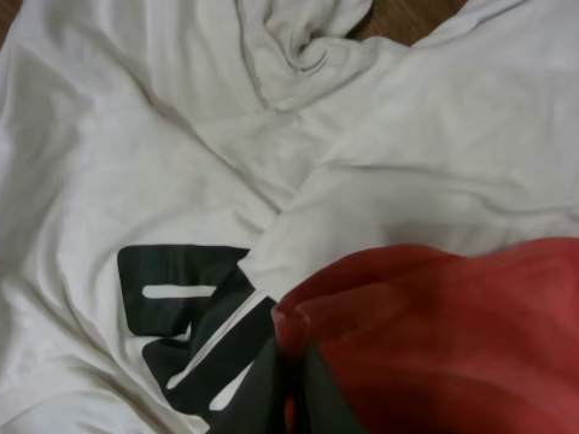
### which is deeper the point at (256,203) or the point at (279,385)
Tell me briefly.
Looks like the point at (256,203).

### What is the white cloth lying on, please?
A brown surface, possibly wood.

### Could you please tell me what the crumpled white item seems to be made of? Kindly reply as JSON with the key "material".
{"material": "fabric"}

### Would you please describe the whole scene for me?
A crumpled white cloth, possibly a shirt, with a bold black design on it lies on a brown surface. A red cloth covers the lower right, and a dark gripper at the bottom edge appears to be pinching or touching its edge.

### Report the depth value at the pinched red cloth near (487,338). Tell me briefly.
Roughly 0.179 m.

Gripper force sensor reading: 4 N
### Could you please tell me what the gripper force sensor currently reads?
4 N

